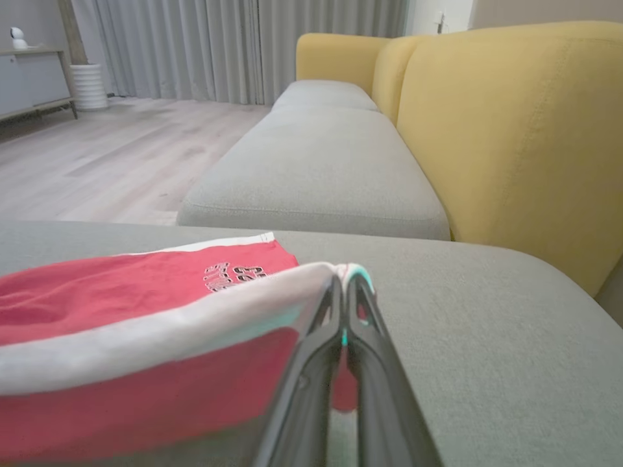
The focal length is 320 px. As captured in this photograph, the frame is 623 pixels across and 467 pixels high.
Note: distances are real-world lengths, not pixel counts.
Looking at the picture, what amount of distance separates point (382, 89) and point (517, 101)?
1.47 m

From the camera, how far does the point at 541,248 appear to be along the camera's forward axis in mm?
556

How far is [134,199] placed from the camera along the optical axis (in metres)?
1.46

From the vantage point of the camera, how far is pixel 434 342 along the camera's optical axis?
279 millimetres

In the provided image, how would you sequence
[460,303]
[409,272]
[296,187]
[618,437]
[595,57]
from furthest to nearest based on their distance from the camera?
[296,187], [595,57], [409,272], [460,303], [618,437]

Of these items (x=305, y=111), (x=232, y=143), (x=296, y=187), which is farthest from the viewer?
(x=232, y=143)

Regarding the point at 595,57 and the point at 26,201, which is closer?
the point at 595,57

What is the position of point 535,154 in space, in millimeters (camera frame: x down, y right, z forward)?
(-128, 360, 490)

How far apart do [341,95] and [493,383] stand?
5.979ft

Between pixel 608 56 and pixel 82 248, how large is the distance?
75.8 cm

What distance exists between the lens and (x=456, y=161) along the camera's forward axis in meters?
0.70

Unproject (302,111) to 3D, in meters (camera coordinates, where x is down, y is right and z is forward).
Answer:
(-0.476, -0.032, 1.307)

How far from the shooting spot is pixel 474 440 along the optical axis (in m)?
0.20

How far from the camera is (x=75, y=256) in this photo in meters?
0.39

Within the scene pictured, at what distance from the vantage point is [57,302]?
281 millimetres

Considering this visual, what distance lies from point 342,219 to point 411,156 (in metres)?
0.43

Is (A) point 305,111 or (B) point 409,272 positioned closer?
(B) point 409,272

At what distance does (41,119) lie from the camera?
276.5 cm

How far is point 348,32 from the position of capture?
3.26 metres

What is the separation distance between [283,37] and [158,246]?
350.6 centimetres

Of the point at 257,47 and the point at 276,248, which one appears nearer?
the point at 276,248

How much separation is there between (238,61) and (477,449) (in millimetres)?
3869

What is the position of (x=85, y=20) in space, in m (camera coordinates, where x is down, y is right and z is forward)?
(-2.017, -2.129, 3.274)
